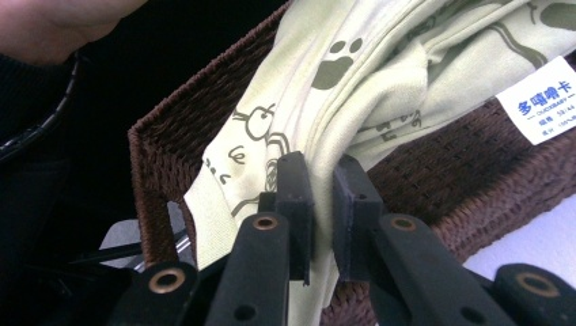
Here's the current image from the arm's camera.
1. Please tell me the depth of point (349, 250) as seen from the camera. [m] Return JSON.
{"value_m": 0.075}
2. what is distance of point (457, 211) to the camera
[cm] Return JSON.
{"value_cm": 13.3}
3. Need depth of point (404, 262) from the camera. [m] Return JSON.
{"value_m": 0.057}
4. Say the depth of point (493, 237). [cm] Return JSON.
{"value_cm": 20.1}
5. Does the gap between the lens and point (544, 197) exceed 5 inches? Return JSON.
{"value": true}
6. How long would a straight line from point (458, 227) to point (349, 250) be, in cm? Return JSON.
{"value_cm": 8.3}
